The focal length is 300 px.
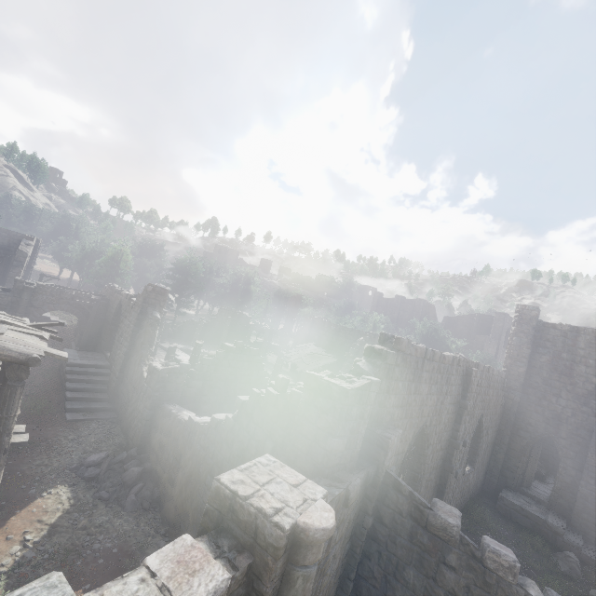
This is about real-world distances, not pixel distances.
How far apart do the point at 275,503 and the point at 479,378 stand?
534 inches

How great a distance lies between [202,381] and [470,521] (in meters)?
16.3

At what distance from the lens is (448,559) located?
690cm

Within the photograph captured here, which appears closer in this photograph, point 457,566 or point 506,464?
point 457,566

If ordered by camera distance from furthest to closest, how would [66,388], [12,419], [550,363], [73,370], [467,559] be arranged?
[550,363] → [73,370] → [66,388] → [12,419] → [467,559]

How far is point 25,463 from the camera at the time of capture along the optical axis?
11641 mm

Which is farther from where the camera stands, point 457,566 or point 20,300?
point 20,300

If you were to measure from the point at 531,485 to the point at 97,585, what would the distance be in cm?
2578

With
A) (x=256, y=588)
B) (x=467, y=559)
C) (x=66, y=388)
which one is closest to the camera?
(x=256, y=588)

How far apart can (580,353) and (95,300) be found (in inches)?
1342

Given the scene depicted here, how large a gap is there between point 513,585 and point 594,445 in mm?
16965

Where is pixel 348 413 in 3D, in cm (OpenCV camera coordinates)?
(115, 262, 678)

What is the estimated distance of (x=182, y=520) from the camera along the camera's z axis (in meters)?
10.4

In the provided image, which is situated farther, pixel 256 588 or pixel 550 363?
pixel 550 363

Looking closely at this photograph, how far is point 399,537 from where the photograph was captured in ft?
24.5

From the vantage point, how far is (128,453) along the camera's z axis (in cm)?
1333

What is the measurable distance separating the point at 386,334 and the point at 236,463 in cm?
610

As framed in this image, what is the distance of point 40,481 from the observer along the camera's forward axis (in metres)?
11.0

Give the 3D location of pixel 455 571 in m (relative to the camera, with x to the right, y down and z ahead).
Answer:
(3.60, 6.23, 6.79)

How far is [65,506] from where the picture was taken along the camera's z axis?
10414 millimetres

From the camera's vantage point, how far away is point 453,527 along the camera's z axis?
694 centimetres

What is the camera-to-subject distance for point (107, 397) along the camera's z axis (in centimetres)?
1758

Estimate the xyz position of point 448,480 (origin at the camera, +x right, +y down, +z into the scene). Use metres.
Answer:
(6.67, 8.07, 13.21)
